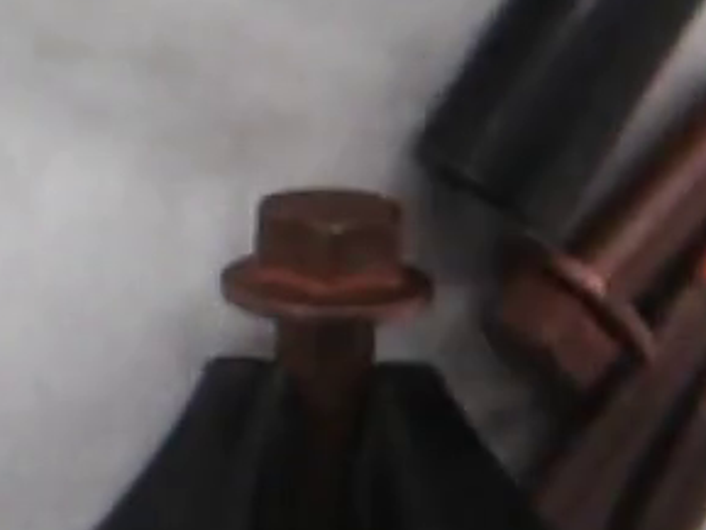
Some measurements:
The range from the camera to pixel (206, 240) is 5 in.
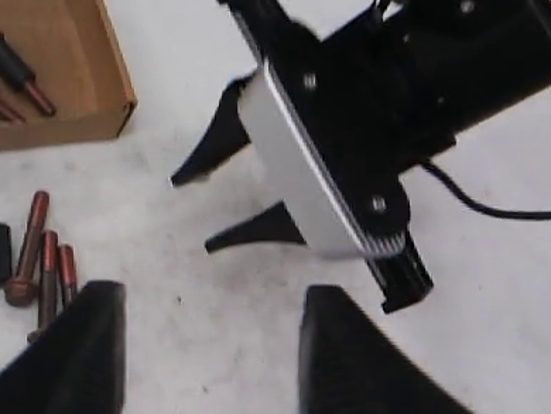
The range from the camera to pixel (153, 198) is 18 in.
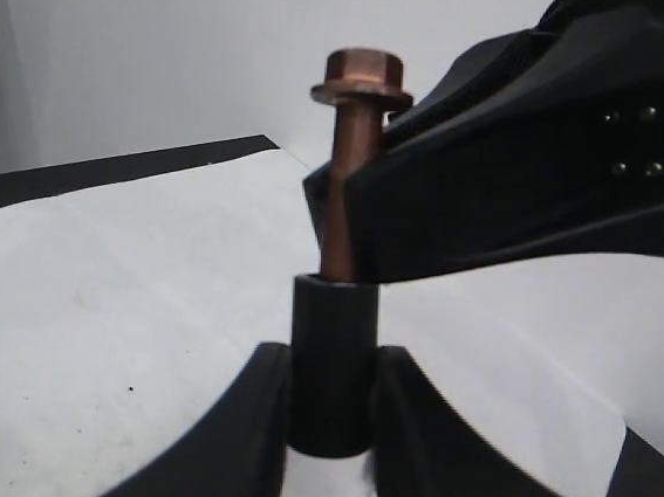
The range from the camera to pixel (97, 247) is 22 in.
